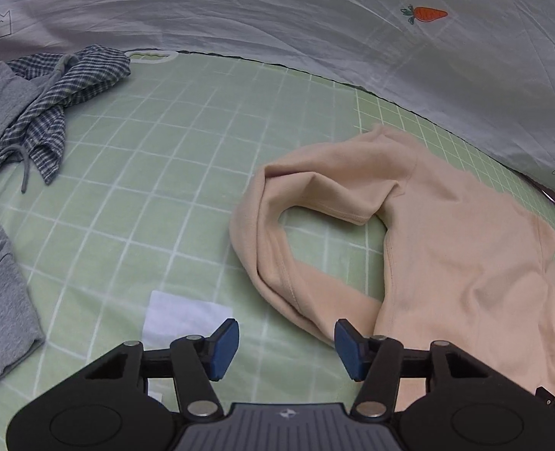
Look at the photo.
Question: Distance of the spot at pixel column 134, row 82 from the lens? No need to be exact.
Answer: 12 inches.

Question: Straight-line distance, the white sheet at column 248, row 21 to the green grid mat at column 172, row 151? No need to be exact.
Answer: 11 inches.

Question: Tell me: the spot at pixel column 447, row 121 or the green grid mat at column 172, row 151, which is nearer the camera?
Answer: The green grid mat at column 172, row 151.

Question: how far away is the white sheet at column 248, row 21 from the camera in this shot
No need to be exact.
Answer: 15 inches.

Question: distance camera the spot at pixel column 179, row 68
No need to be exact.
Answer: 14 inches.

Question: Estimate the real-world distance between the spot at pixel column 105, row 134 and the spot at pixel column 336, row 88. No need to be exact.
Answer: 13 inches.

